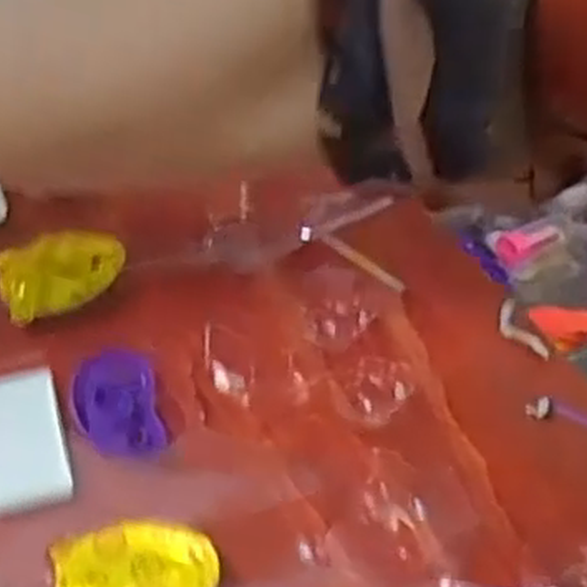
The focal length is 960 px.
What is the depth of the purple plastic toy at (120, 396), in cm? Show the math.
Opposite edges: (120, 348), (120, 457)
Real size ≈ 4.0 cm
Apparent size = 457 − 348 = 109 px
Distance = focal length × real size / apparent size = 960 × 4.0 / 109 = 35.2 cm
